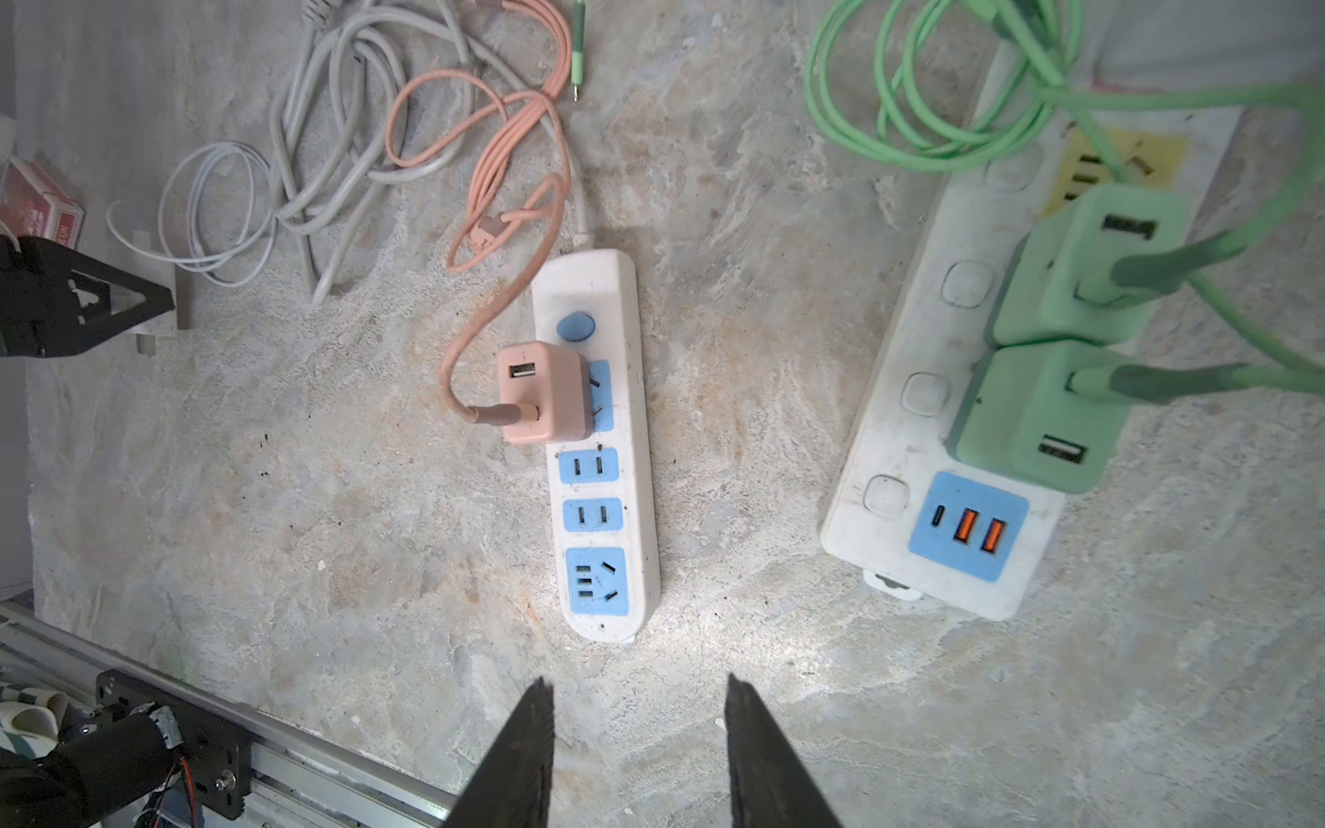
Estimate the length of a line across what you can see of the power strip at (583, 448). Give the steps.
True span ~ 5.5 cm
Edge pixels: (547, 451), (648, 443)
Apparent span = sqrt((648 - 547)**2 + (451 - 443)**2) = 101 px
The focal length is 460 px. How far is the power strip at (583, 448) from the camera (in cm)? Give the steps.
Depth = focal length * true span / apparent span = 460 * 5.5 / 101 = 25.0 cm
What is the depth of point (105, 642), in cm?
46.5
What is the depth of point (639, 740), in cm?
27.8
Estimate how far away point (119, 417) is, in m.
0.433
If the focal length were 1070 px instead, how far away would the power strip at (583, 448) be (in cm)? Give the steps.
Depth = focal length * true span / apparent span = 1070 * 5.5 / 101 = 58.3 cm
